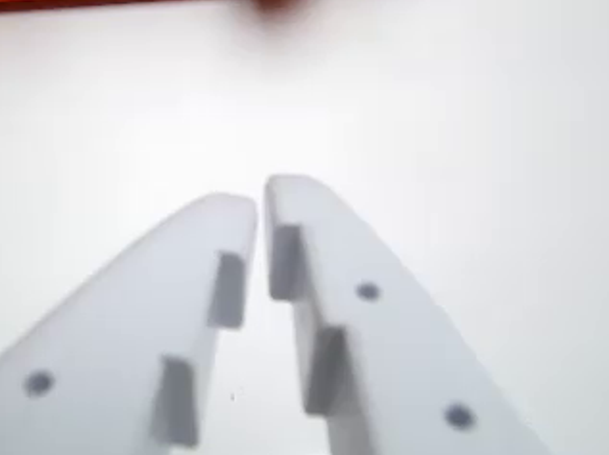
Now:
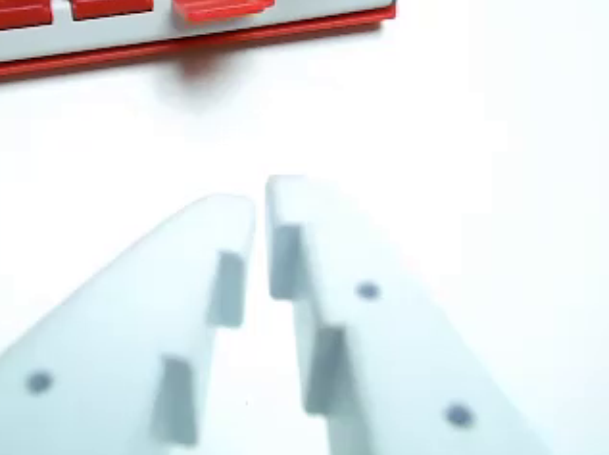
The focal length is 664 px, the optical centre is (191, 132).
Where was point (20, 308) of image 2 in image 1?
[114, 188]
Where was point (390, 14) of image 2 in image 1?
out of view
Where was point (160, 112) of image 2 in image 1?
[240, 37]
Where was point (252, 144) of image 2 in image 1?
[322, 70]
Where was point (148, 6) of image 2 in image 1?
out of view
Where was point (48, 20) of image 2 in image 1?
out of view
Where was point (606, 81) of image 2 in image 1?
out of view
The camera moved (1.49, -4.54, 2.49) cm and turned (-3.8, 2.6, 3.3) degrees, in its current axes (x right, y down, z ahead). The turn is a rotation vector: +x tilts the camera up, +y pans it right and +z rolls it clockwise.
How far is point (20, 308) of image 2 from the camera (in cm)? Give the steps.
In image 1: (114, 188)
Lens distortion: small
Without the rotation = (114, 188) rotated by (3.8, -2.6, -3.3) degrees = (86, 149)
Parallax in y = 149 - 308 = -159 px
Pixels from centre = 149 - 132 = 17 px
Depth = (focal length · move down - pixels from centre · move ahead) / parallax = (664 · (-4.54) - 17 · 2.49) / (-159) = (-3014.56 - 42.33) / (-159) = -3056.89 / (-159) = 19.2 cm
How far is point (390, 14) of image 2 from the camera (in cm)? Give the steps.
In image 1: out of view, so can't triangulate
Depth by eye ≈ 23.0 cm
